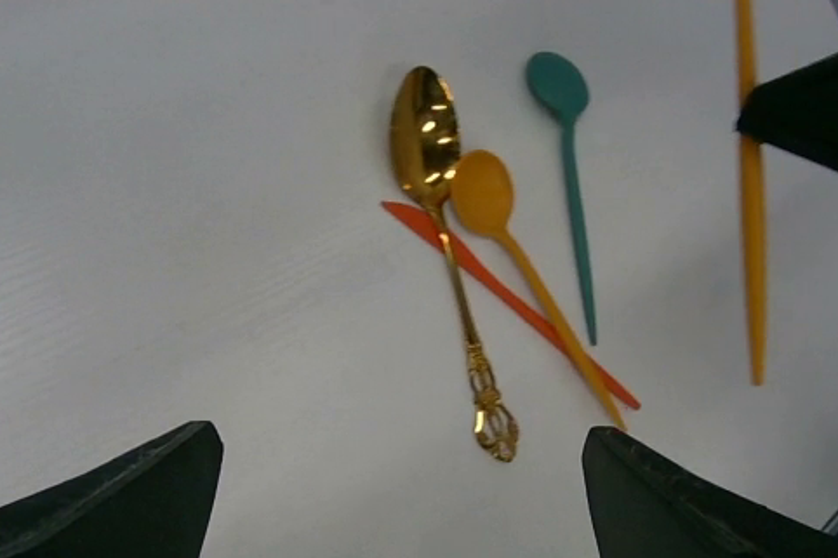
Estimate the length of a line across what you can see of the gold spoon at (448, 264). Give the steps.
Physical size: about 19.1 cm
Edge pixels: (411, 72), (485, 449)
Size in pixels = sqrt((485 - 411)^2 + (449 - 72)^2) = 384 px
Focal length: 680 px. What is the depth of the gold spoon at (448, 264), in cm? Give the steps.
Distance from the camera = focal length * physical size / size in pixels = 680 * 19.1 / 384 = 33.8 cm
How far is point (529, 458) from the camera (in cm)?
36.3
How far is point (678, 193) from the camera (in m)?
0.434
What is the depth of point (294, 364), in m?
0.316
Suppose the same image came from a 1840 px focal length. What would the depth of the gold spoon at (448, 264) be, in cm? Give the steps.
Distance from the camera = focal length * physical size / size in pixels = 1840 * 19.1 / 384 = 91.5 cm
